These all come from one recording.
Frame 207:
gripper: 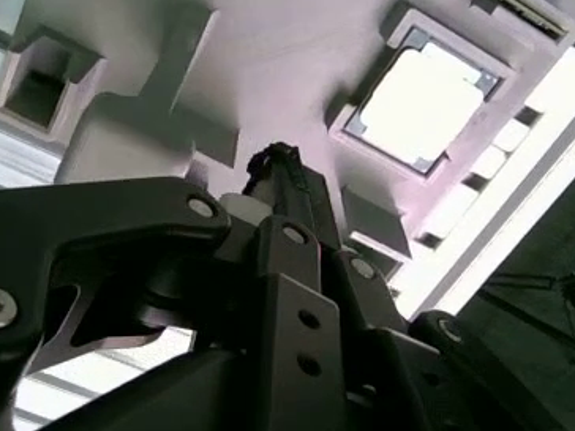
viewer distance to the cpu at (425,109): 28 centimetres
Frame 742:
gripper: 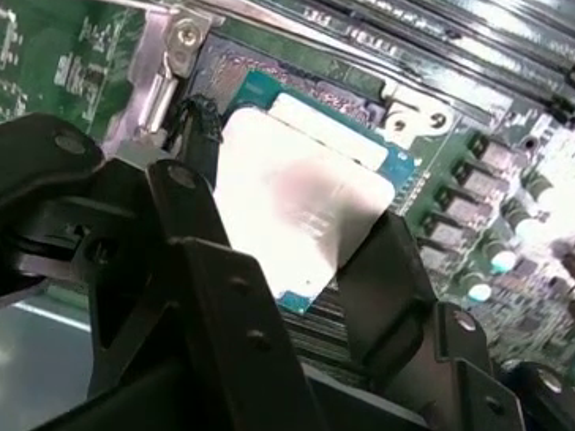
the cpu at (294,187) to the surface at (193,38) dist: 6 centimetres
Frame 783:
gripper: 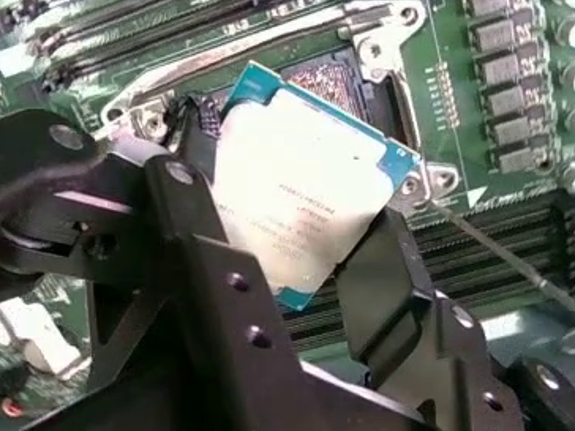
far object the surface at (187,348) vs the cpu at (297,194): the cpu at (297,194)
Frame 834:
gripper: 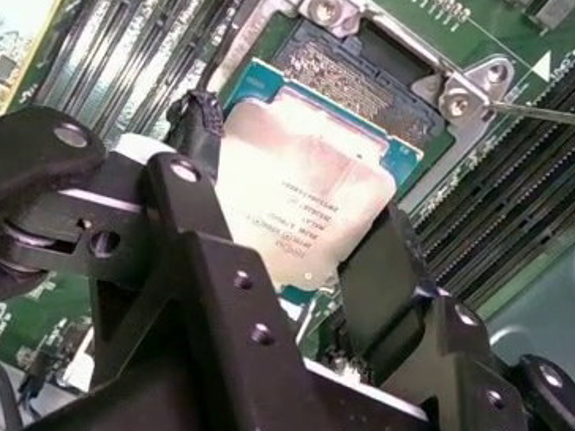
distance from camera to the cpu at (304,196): 15 centimetres
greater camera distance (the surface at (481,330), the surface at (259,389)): the surface at (481,330)
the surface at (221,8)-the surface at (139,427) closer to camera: the surface at (139,427)
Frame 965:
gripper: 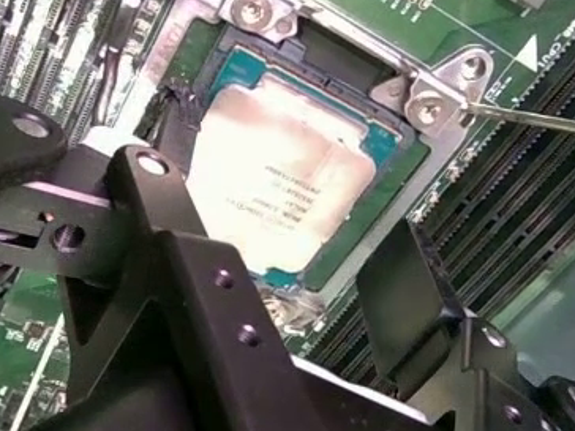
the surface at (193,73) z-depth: 14 centimetres
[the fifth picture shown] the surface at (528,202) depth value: 17 centimetres
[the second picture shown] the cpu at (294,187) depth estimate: 15 centimetres
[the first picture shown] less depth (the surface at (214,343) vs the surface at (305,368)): the surface at (305,368)
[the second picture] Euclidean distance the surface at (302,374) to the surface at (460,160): 15 centimetres
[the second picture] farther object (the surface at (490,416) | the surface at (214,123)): the surface at (214,123)
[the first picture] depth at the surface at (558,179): 32 centimetres
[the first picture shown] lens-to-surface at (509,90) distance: 29 centimetres
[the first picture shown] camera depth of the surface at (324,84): 29 centimetres
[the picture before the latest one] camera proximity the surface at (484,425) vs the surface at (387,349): the surface at (484,425)
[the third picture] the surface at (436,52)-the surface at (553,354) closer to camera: the surface at (436,52)
